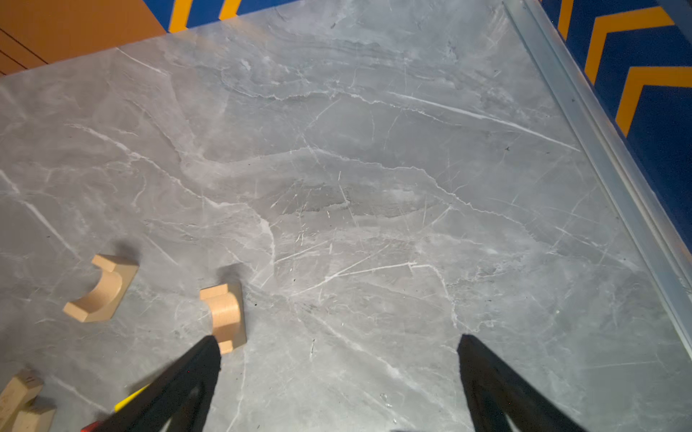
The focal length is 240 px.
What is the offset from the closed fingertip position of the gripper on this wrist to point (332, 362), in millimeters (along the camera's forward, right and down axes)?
(148, -4, 93)

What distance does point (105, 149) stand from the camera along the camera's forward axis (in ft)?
1.111

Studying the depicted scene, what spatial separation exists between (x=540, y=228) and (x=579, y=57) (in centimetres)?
29.1

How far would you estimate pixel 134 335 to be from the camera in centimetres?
26.6

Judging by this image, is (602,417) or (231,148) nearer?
(602,417)

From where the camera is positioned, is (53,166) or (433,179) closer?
(433,179)

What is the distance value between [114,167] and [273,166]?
22.2cm

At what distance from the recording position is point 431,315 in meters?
0.246

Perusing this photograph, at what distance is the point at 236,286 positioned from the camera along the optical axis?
25.9 centimetres

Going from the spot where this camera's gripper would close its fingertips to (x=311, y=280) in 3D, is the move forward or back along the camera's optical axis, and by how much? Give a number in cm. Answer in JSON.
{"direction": "forward", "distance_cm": 17.1}

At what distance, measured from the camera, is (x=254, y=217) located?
29.1cm

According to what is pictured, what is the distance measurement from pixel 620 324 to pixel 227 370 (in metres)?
0.384

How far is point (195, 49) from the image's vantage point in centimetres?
37.6

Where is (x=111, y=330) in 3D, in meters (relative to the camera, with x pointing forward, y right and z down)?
(0.269, -0.252, 0.126)

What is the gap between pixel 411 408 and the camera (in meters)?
0.226

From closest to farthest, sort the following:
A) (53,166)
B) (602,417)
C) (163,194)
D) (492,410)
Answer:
1. (492,410)
2. (602,417)
3. (163,194)
4. (53,166)

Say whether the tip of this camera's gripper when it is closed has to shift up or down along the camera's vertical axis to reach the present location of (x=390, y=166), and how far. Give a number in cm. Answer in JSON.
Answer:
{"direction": "up", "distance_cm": 9.9}

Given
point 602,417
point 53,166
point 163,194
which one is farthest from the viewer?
point 53,166

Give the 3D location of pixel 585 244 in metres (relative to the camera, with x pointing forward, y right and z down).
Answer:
(0.251, 0.256, 0.035)

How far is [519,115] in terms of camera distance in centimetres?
29.7

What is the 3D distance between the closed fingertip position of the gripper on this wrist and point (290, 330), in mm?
180

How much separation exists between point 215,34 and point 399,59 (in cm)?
28.8

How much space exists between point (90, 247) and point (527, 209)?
51.6cm

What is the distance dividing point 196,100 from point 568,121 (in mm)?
484

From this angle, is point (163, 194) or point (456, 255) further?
point (163, 194)

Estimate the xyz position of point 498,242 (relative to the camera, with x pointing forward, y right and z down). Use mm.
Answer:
(259, 172, 33)

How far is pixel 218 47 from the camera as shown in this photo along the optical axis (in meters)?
0.373
